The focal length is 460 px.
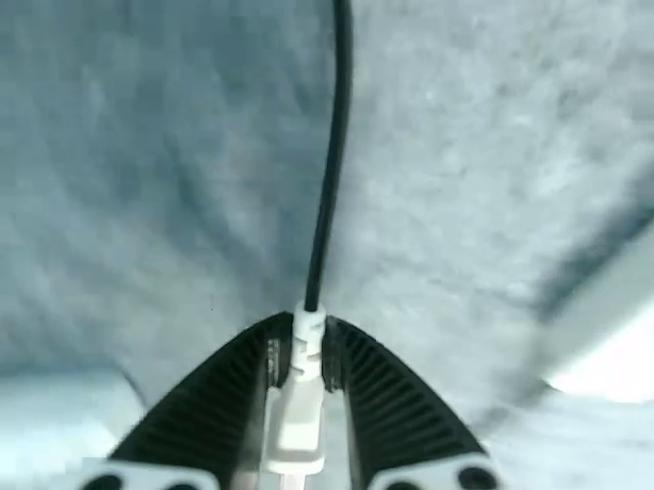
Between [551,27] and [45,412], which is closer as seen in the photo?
[551,27]

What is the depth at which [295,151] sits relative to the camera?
0.338 ft

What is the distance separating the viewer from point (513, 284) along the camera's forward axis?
12.5cm

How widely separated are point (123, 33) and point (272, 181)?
4.1 cm

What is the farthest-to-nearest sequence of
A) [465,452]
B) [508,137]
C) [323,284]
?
[323,284] > [508,137] > [465,452]

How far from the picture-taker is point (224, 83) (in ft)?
0.31

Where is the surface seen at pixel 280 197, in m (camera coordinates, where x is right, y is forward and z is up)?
(-0.014, 0.110, 0.011)

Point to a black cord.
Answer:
[327,184]

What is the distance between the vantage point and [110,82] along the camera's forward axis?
95 mm

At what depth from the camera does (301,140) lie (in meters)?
0.10

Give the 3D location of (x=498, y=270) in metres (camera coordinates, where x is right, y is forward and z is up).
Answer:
(0.042, 0.122, -0.007)

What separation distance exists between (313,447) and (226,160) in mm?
76

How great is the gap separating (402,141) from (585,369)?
0.254ft

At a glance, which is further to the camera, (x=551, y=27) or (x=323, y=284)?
(x=323, y=284)

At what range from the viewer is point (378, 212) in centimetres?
11.2

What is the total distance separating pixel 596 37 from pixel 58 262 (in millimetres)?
135

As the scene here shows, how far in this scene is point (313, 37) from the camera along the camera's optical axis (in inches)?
3.54

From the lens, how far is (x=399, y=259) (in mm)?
120

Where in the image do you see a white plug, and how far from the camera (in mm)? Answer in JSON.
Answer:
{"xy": [295, 412], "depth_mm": 119}
